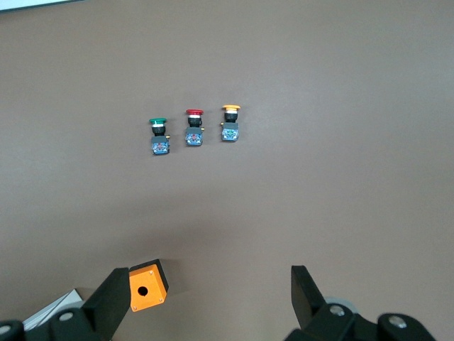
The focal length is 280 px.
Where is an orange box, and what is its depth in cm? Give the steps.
Position in the image: (149, 284)
Endpoints: (139, 265), (152, 305)
Size in pixels = √((152 − 139)² + (305 − 265)²) = 42 px
Real size ≈ 9.2 cm
Distance from the camera = focal length × real size / size in pixels = 280 × 9.2 / 42 = 61.3 cm
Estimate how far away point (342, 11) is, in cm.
61.0
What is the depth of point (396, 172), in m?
0.644
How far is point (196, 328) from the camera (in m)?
0.662
